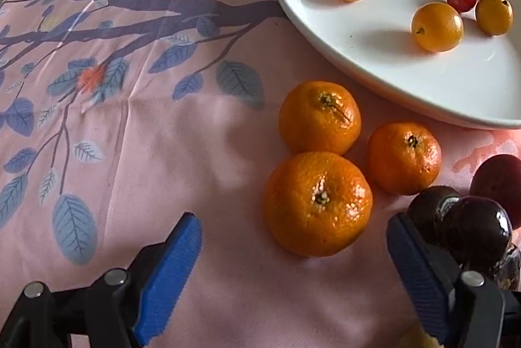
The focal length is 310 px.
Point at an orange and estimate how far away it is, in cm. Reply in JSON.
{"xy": [316, 202], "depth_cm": 11.3}
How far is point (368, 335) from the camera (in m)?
0.111
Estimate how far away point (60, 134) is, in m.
0.156
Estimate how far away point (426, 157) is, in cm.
13.3
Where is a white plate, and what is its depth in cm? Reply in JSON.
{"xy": [492, 82], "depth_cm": 19.4}
